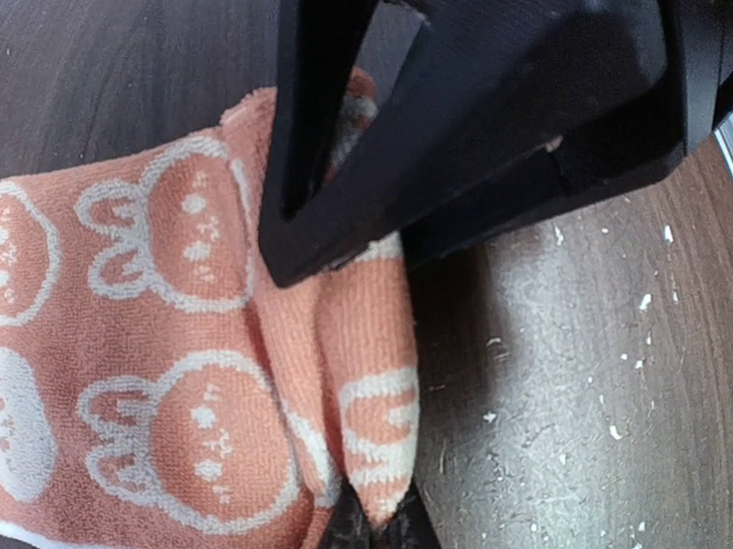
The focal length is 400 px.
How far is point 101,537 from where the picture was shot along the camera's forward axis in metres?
0.081

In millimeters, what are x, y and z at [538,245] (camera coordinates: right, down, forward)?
(56, -10, 121)

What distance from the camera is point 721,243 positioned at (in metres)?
0.125

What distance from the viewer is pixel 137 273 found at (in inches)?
3.99

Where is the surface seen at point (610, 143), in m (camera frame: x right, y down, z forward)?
(0.044, -0.024, 0.060)

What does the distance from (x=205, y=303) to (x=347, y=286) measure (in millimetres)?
44

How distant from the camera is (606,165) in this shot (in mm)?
61

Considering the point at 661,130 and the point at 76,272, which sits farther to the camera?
the point at 76,272

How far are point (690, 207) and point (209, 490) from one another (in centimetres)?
20.2

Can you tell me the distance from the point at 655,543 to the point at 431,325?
12.0 centimetres

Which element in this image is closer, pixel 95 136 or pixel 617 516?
pixel 617 516

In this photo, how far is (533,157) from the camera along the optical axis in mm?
71

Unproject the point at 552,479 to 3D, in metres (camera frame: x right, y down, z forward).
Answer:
(0.057, 0.063, 0.102)

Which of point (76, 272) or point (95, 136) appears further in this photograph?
point (95, 136)

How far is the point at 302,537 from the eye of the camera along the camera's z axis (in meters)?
0.089

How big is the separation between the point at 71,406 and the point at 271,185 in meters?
0.088

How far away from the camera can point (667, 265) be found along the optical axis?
121 mm

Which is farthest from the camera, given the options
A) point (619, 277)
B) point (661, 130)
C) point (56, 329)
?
point (619, 277)

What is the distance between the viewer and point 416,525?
6.7 cm

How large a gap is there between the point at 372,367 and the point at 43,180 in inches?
4.74

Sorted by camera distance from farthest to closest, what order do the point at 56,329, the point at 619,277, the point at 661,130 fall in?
1. the point at 619,277
2. the point at 56,329
3. the point at 661,130

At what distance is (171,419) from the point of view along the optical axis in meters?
0.093

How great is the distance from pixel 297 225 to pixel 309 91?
24 mm
